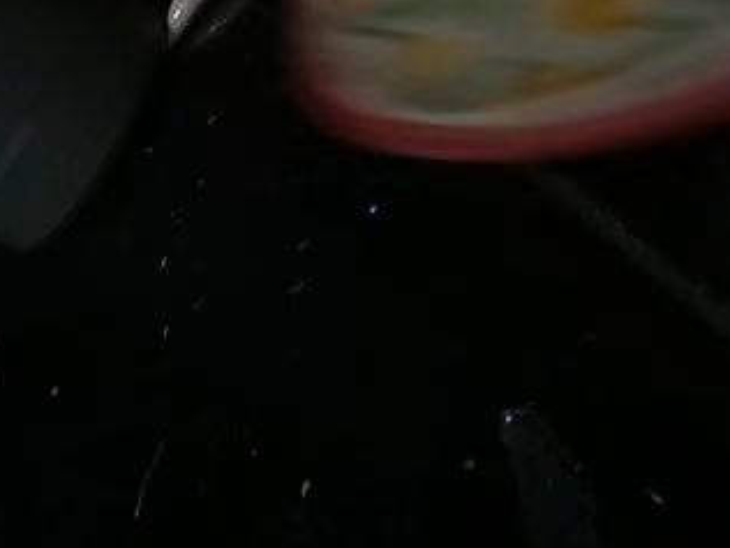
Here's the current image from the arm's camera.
As seen in the photo, which lies farther from the camera: the spot at pixel <195, 42> or the spot at pixel <139, 271>? Tell me briefly.
The spot at pixel <195, 42> is further.
Next, the distance between the spot at pixel <583, 516> and the spot at pixel <5, 206>. Measure in millimeters. Tell me briefly.
Roughly 289 millimeters.
Calculate the distance from the spot at pixel <541, 421> to the spot at pixel <75, 38>. Measure in millimeters. Tell me briefly.
~253 millimeters
The spot at pixel <139, 271> and the spot at pixel <195, 42>: distance in millimeters? Tell me briefly.
It's about 105 millimeters.
closer one? the spot at pixel <583, 516> / the spot at pixel <5, 206>
Tell me briefly.
The spot at pixel <583, 516> is closer to the camera.
Tell me: the spot at pixel <541, 421> or the spot at pixel <112, 232>, which is nearer the camera? Tell me briefly.
The closer one is the spot at pixel <541, 421>.
How far into the scene is the spot at pixel <75, 38>, counting from the camera in millimeters? Tell me briefly.
Depth: 316 millimeters.
